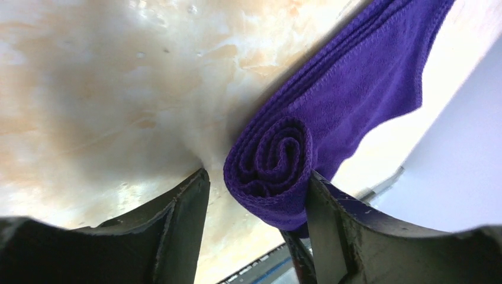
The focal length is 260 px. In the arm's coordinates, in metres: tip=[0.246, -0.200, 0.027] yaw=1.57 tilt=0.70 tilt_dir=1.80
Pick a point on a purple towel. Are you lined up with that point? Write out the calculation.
Purple towel: pixel (354, 88)
Where the gripper would land, going straight down: (255, 175)
Offset right in the image ~ 0.090 m
Offset up in the image ~ 0.025 m
Image right, in the arm's axes = (cos(yaw), sin(yaw)) = (cos(1.57), sin(1.57)) = (0.001, 1.000)
Image up, in the arm's axes = (-sin(yaw), cos(yaw)) = (-1.000, 0.001)
Move = offset right * image right + offset up * image up = 0.090 * (0.001, 1.000) + 0.025 * (-1.000, 0.001) = (-0.025, 0.090) m
Goal = tip + move = (0.246, -0.200) + (-0.025, 0.090) = (0.221, -0.110) m
Distance to move = sqrt((-0.025)**2 + 0.090**2) = 0.093 m
Lined up (within 0.02 m)? 0.093 >= 0.02, so no
